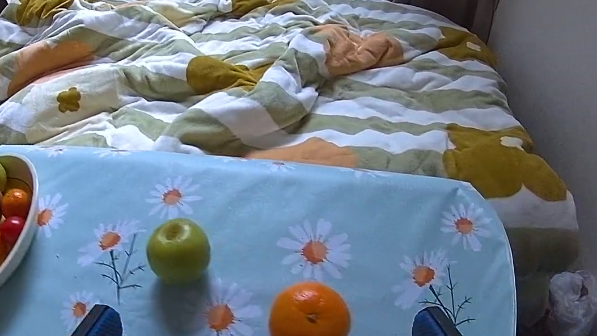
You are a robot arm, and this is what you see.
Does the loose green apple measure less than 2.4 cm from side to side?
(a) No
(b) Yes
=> a
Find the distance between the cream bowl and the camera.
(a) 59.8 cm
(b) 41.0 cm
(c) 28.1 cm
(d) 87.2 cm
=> c
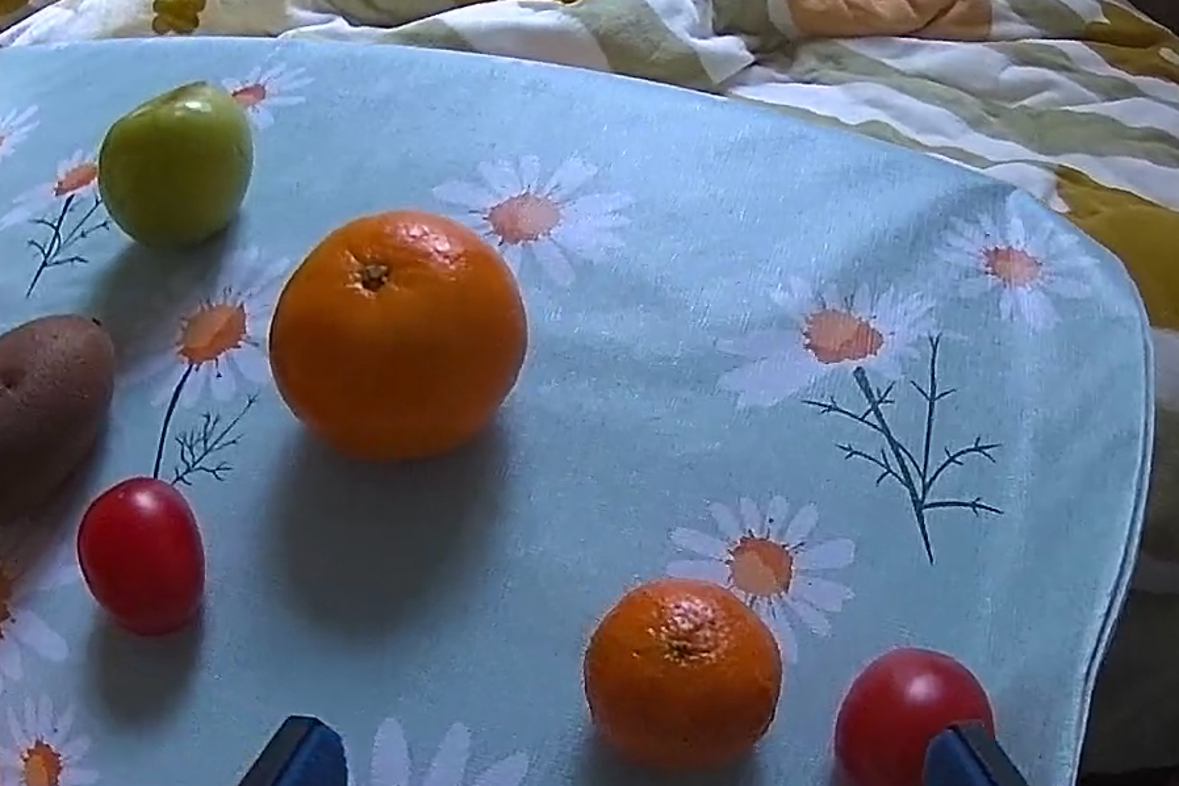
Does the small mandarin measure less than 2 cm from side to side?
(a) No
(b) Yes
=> a
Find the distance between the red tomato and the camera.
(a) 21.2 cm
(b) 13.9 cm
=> b
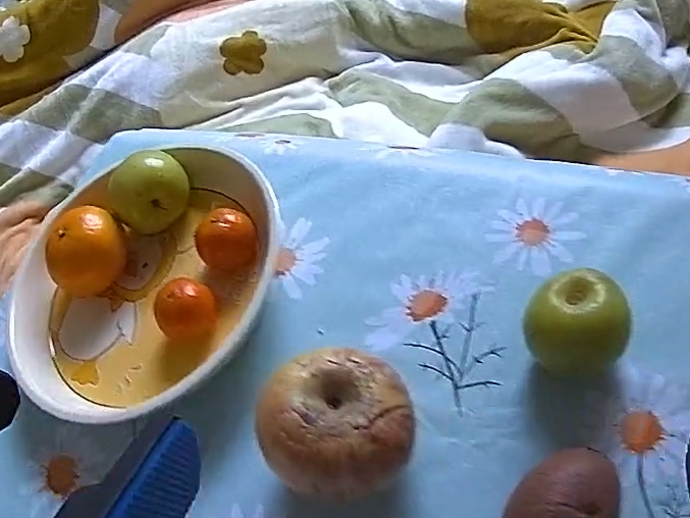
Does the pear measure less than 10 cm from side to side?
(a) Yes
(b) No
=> a
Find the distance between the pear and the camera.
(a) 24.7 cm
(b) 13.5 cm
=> a
